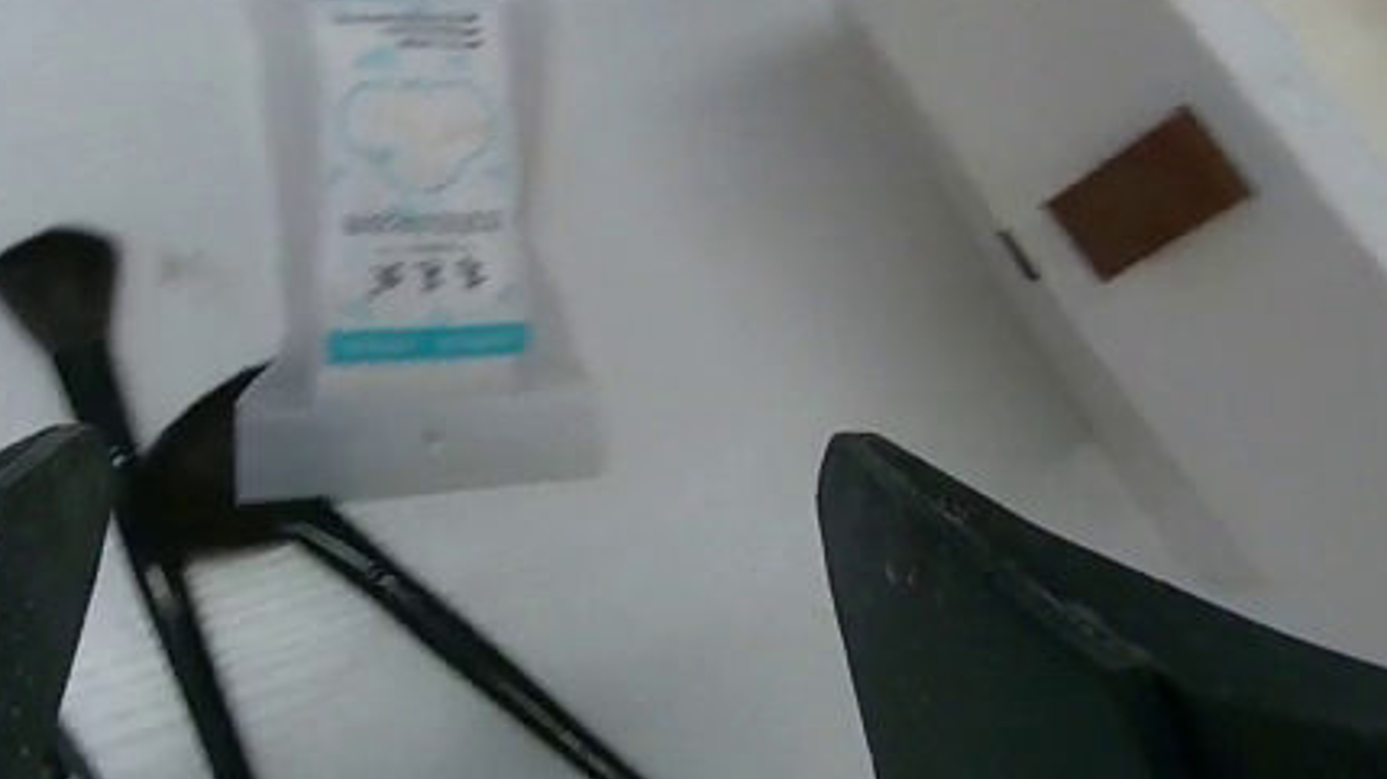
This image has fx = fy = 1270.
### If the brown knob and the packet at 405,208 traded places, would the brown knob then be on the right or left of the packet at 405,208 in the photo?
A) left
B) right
A

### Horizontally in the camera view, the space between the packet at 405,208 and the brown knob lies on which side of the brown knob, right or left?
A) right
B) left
B

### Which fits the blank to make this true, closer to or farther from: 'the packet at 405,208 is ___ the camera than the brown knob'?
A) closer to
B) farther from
B

